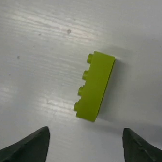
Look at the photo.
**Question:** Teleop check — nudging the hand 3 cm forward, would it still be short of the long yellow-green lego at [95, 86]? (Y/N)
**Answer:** Y

